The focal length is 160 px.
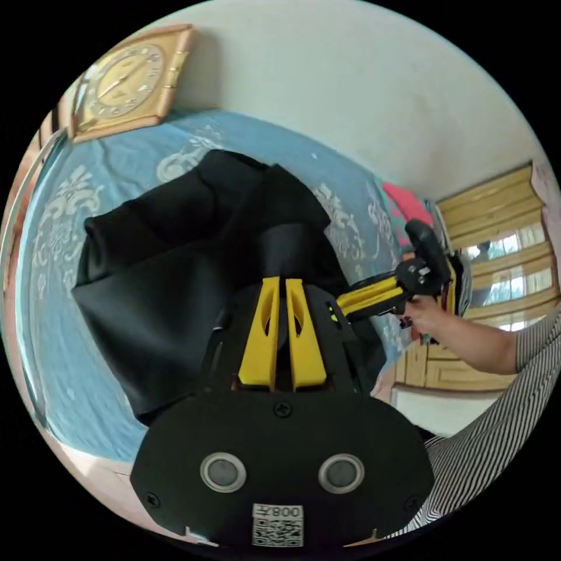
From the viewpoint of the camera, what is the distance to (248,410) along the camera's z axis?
4.6 cm

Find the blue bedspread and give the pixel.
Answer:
(52, 280)

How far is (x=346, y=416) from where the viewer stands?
0.142 feet

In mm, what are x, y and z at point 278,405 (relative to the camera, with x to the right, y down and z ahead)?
(-2, 41, 48)

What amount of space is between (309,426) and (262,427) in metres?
0.015

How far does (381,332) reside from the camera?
0.424 m

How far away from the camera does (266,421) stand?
43 mm

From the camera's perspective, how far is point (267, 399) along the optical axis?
50mm

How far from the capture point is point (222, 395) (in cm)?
4.9

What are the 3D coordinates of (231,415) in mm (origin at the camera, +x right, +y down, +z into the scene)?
(-18, 44, 44)

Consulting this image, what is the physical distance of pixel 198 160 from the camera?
0.238m

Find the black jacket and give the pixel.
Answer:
[193,263]

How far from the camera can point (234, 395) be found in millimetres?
50
